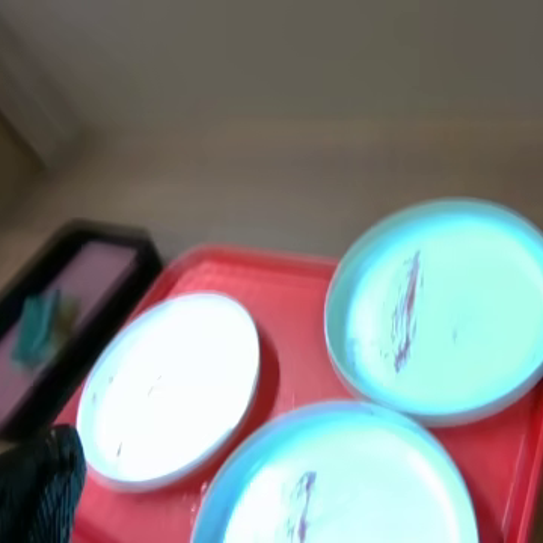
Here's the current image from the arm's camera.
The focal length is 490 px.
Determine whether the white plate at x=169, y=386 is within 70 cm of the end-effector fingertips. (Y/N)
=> Y
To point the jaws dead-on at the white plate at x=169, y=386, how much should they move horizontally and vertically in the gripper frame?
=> 14.0 cm to the left / 21.6 cm down
